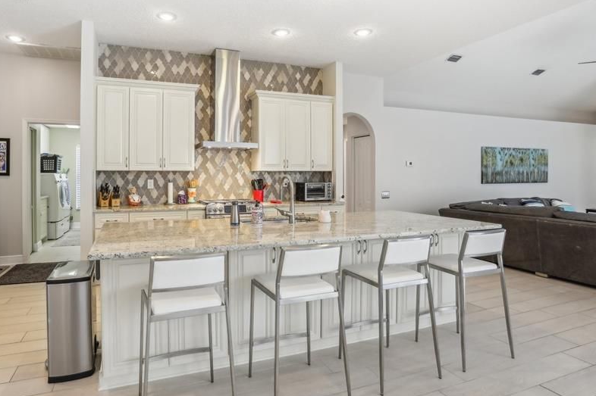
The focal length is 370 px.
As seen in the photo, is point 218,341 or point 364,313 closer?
point 218,341

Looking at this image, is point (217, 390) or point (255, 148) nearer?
point (217, 390)

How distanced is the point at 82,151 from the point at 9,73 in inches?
90.8

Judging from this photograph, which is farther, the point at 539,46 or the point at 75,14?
the point at 539,46

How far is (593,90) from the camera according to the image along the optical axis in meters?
9.52

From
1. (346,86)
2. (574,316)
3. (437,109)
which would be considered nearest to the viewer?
(574,316)

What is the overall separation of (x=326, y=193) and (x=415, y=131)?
2769 millimetres

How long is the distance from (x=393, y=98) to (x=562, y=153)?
4.89 meters

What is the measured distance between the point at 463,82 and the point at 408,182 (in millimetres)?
2496

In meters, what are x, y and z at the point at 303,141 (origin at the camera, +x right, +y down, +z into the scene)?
(0.07, -0.82, 5.43)

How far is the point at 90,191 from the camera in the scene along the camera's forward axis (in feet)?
13.0

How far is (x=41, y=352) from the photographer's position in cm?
266

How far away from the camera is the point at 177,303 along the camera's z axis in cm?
198

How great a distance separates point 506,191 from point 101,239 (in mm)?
8599

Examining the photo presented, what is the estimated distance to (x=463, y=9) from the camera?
384 cm

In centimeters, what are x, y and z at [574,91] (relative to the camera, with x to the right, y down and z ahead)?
(639, -251, 932)

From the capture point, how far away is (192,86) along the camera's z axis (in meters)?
4.66

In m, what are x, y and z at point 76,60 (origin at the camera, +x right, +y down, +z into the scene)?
(-3.26, -2.03, 5.14)

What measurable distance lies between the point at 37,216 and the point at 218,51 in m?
4.29

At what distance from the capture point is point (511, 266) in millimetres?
5474

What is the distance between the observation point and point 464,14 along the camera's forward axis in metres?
3.97

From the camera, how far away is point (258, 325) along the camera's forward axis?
266cm

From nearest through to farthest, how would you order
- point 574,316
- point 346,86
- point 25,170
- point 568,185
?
point 574,316
point 25,170
point 346,86
point 568,185
